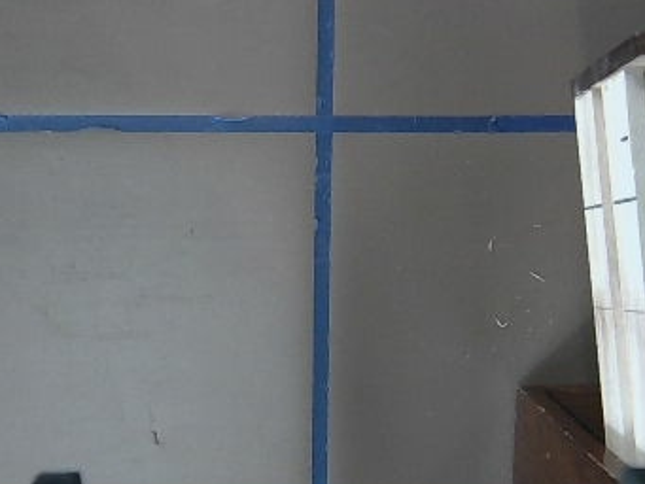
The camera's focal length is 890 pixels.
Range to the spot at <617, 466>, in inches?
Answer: 16.0 inches
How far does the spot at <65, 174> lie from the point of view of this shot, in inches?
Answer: 20.4 inches
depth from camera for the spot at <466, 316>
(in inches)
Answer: 21.2 inches
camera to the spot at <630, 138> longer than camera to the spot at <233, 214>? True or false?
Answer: false
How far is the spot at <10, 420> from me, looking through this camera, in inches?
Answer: 21.0 inches
